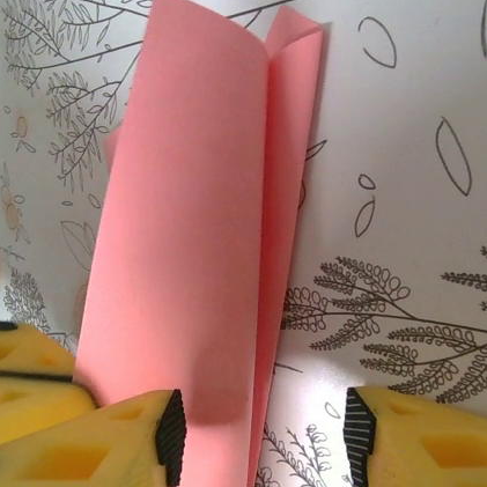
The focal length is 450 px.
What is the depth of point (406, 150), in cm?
8.0
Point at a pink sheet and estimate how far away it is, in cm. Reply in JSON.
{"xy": [194, 240], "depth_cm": 8.9}
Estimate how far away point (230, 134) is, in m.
0.087
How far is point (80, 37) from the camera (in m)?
0.142
